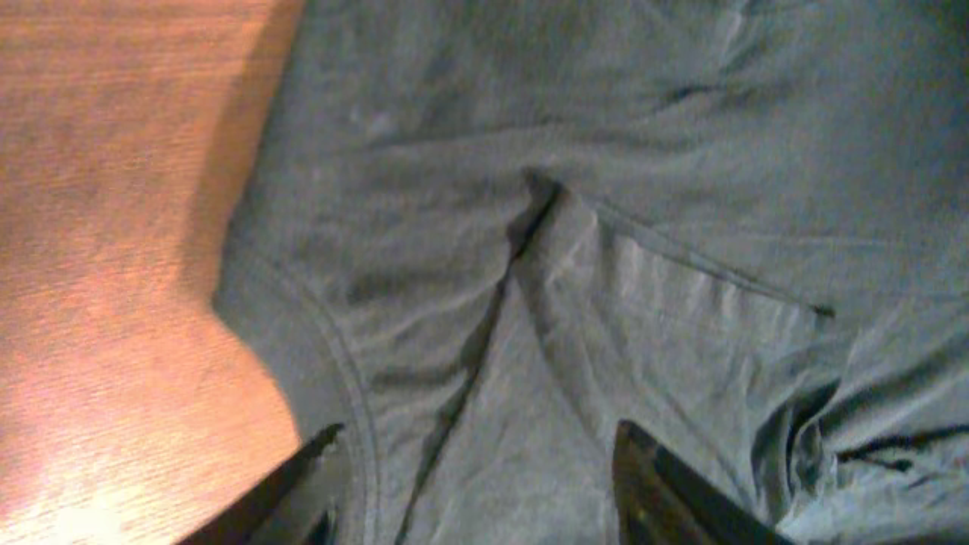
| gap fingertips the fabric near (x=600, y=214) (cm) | 12.4 |
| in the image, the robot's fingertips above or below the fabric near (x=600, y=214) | below |
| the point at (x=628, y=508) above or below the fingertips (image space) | below |
